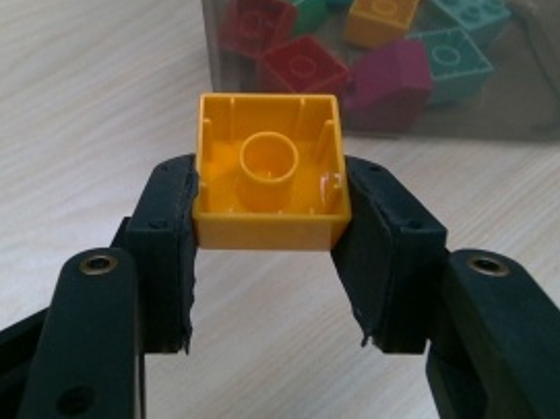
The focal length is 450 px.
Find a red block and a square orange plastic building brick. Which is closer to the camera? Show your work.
Red block: pixel (298, 71), depth ~ 18.8 cm
Square orange plastic building brick: pixel (273, 205), depth ~ 10.4 cm
Comparison: 10.4 < 18.8
Closer to the camera: square orange plastic building brick
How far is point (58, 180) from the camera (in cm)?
20.7
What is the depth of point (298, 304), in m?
0.17
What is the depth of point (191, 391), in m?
0.16
